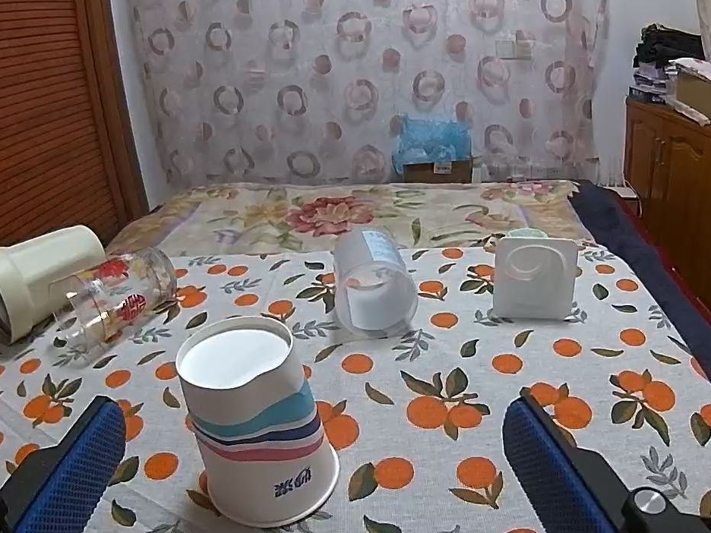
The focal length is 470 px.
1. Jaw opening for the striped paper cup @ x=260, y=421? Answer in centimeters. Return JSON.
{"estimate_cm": 5.6}
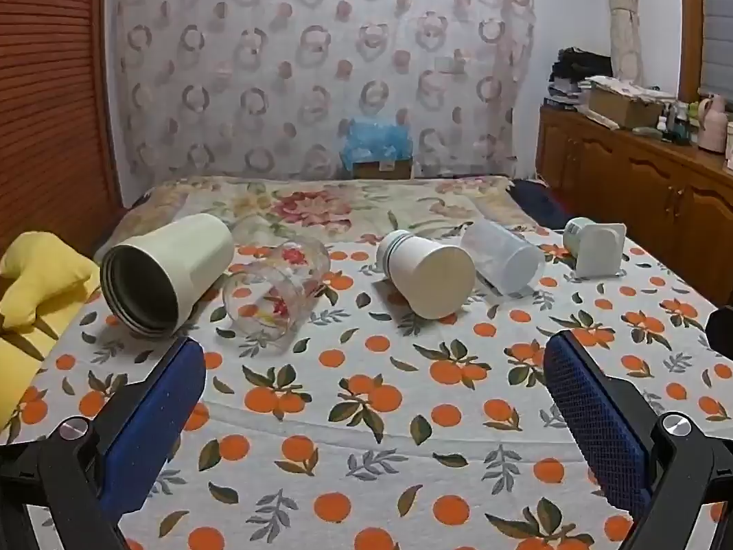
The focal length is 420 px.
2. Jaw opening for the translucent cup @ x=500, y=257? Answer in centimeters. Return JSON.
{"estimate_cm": 5.6}
